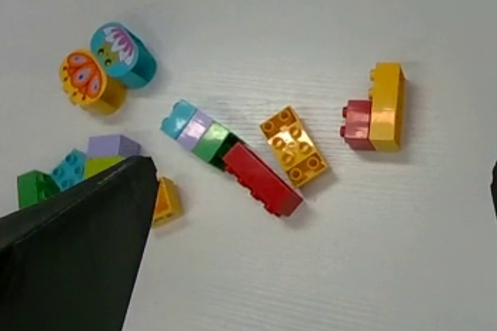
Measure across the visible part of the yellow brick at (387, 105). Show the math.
Physical span ≈ 6.7 cm
Opposite edges: (387, 63), (387, 150)
Apparent span = 150 - 63 = 87 px
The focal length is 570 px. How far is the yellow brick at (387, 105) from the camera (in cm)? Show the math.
Depth = focal length · physical span / apparent span = 570 · 6.7 / 87 = 43.9 cm
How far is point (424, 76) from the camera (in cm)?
45.8
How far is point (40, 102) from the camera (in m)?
0.554
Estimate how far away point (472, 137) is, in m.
0.429
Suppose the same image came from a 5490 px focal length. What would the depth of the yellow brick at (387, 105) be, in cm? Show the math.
Depth = focal length · physical span / apparent span = 5490 · 6.7 / 87 = 422.8 cm
